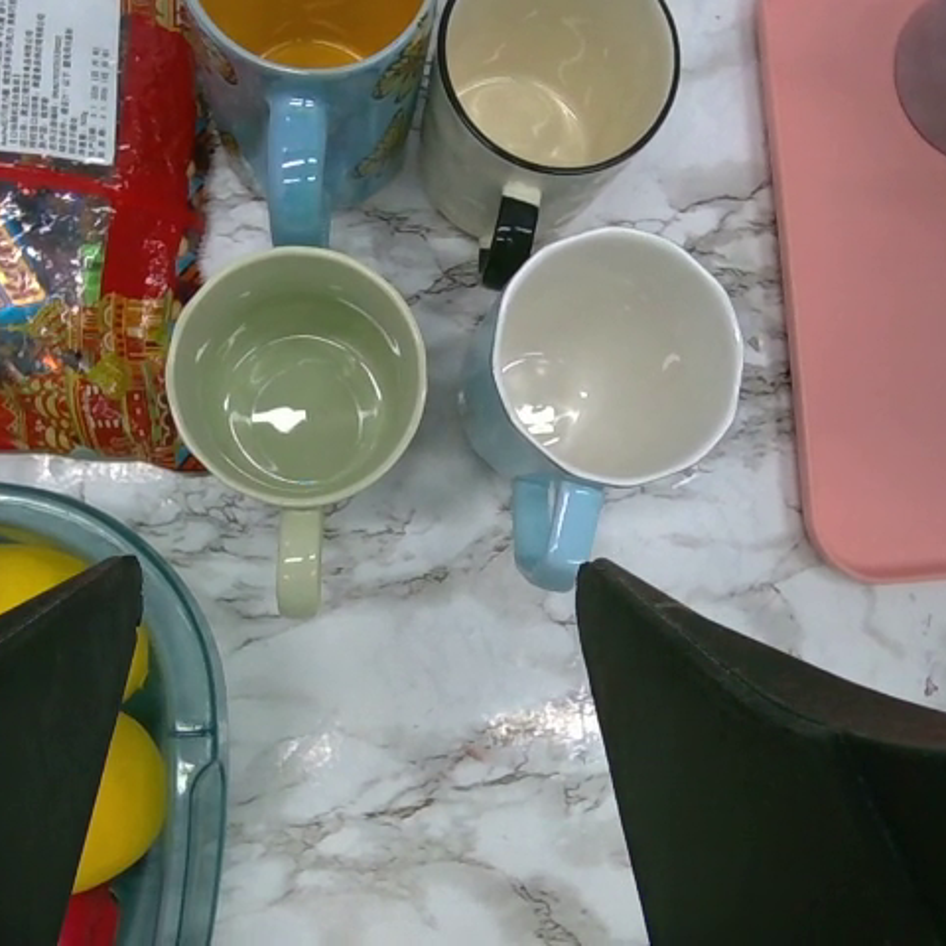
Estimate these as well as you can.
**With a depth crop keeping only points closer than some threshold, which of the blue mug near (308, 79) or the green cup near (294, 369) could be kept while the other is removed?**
the blue mug

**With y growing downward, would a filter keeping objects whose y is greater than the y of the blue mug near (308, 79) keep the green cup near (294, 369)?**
yes

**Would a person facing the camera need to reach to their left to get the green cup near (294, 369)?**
no

